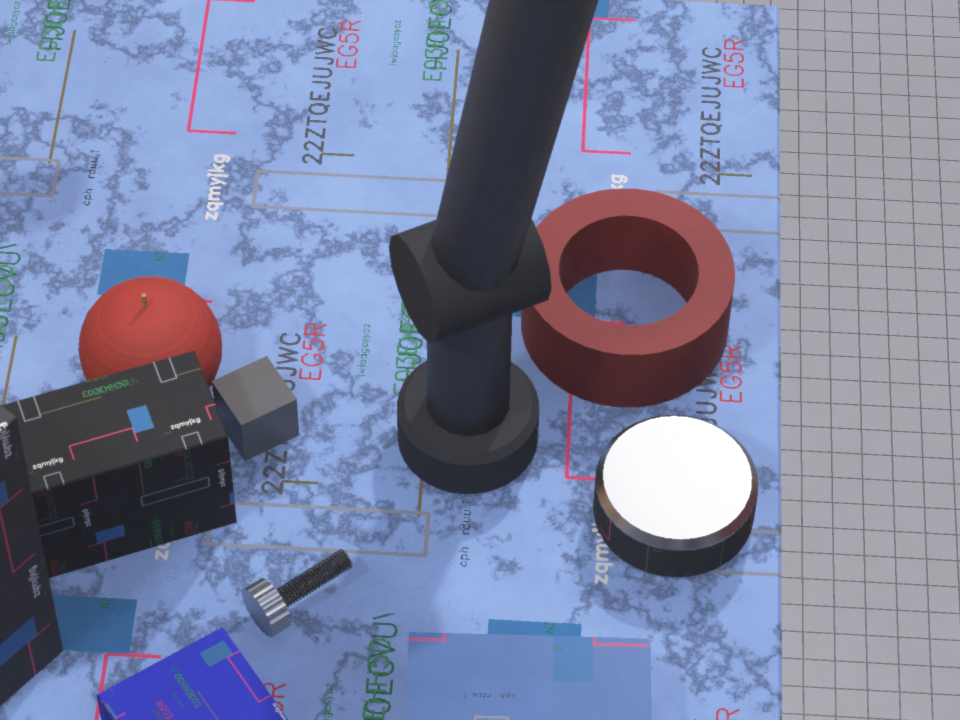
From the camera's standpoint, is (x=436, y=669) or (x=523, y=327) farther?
(x=523, y=327)

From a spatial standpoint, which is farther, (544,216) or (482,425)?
(544,216)

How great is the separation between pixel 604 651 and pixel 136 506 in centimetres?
25.1

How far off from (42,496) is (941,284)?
1.21 metres

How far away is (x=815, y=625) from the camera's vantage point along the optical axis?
2.30m

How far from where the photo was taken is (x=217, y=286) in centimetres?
164.1

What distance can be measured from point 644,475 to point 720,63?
328mm

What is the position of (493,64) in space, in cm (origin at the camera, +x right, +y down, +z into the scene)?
(0.6, -12.5, 124.3)

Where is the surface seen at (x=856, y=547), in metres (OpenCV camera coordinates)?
(0.301, 0.150, 2.346)

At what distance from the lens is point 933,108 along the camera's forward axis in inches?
103.39

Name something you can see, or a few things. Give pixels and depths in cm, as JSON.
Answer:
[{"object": "bolt", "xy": [277, 601], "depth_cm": 148.7}, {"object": "block", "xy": [256, 408], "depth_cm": 155.0}]

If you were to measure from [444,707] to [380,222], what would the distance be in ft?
1.11

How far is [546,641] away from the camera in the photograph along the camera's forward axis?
1.47 m

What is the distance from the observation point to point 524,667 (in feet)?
4.79

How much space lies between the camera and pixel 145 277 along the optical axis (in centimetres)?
156.8

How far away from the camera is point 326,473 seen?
1566mm

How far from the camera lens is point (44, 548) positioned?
1.50 m

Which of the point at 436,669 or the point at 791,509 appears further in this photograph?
the point at 791,509
